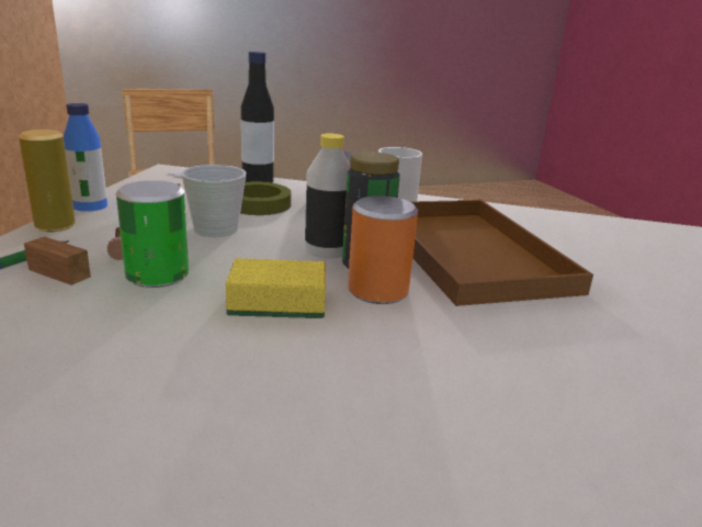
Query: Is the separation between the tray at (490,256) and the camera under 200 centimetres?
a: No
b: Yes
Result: b
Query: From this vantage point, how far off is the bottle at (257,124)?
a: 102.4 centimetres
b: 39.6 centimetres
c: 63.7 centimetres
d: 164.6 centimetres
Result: a
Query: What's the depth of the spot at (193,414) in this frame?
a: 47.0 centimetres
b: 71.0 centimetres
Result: a
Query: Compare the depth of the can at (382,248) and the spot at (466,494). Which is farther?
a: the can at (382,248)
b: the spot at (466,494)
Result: a
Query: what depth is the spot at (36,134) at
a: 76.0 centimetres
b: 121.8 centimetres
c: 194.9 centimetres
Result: a
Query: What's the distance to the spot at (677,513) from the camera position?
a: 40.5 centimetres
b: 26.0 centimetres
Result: a
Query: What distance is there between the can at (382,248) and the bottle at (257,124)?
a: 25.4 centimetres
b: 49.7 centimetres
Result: b
